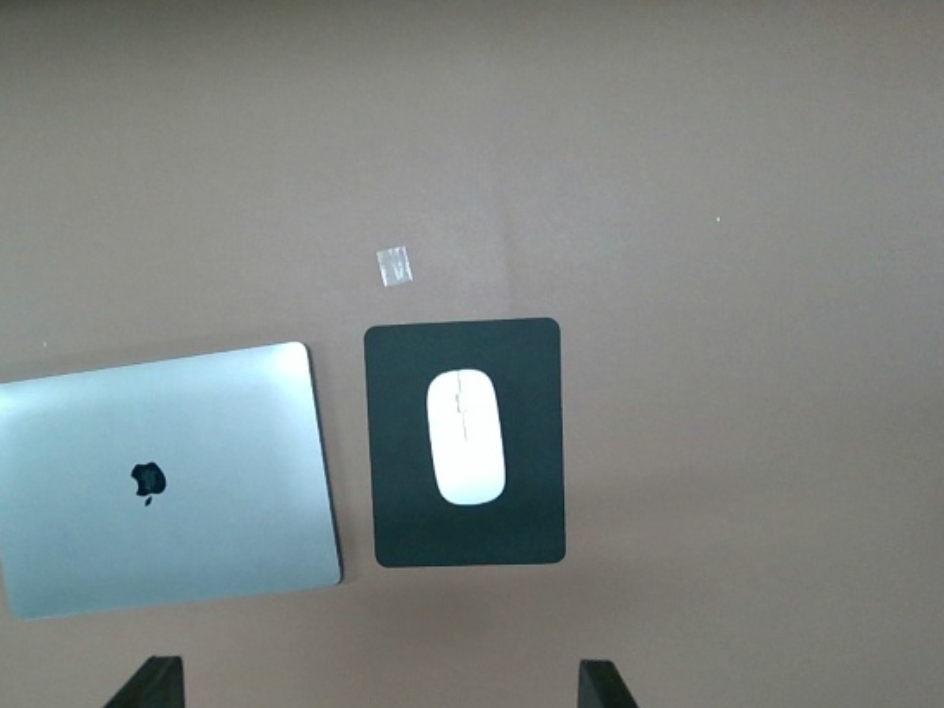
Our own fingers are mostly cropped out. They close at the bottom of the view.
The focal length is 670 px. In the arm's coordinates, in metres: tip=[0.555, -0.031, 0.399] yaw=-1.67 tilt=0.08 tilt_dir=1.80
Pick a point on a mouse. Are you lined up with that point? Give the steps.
Mouse: pixel (463, 410)
Where the gripper would land: (450, 441)
Gap right in the image ≈ 0.010 m
Gap up in the image ≈ 0.026 m
Image right, in the arm's axes = (cos(yaw), sin(yaw)) = (cos(-1.67), sin(-1.67)) = (-0.099, -0.995)
Image up, in the arm's axes = (-sin(yaw), cos(yaw)) = (0.995, -0.099)
Move = gap right × image right + gap up × image up = 0.010 × (-0.099, -0.995) + 0.026 × (0.995, -0.099) = (0.025, -0.013) m
Goal = tip + move = (0.555, -0.031) + (0.025, -0.013) = (0.580, -0.044) m
Length of the move = √(0.025² + (-0.013)²) = 0.028 m
Lined up (within 0.02 m)? 0.028 ≥ 0.02, so no
